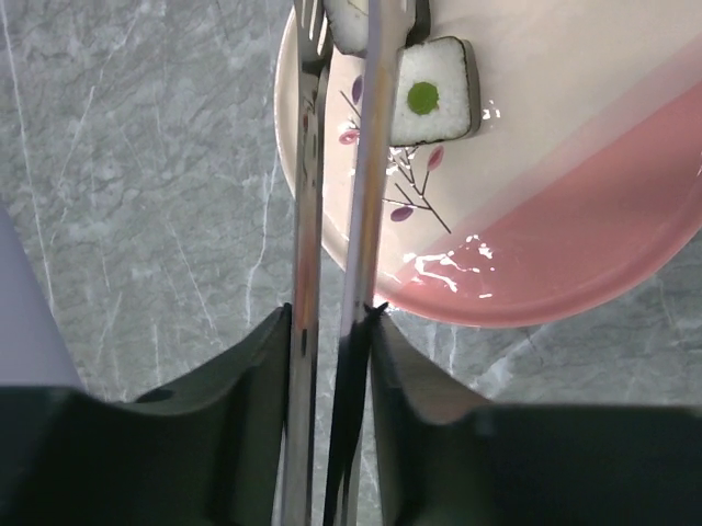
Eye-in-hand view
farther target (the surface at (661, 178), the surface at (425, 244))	surface at (425, 244)
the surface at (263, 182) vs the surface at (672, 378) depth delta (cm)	5.7
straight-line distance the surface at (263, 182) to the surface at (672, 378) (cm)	24.4
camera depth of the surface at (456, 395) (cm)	7.7
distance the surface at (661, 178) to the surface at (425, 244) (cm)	10.7
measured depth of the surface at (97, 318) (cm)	37.4
